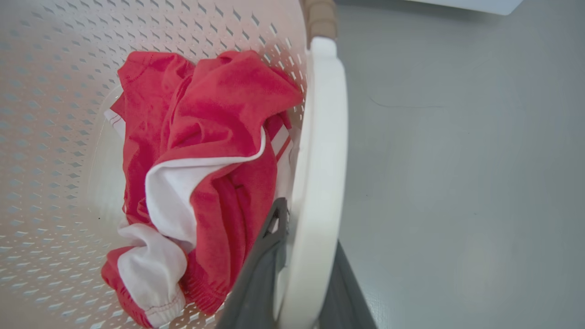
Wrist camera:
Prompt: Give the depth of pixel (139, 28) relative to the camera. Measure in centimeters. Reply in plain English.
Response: The camera is 17.7 centimetres from pixel (139, 28).

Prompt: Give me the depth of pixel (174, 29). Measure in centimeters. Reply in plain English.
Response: 17.3 centimetres, roughly.

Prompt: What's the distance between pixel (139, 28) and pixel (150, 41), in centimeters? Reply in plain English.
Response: Around 1.1 centimetres, point to point.

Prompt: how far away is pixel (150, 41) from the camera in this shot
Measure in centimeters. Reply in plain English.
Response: It's 18.6 centimetres away.

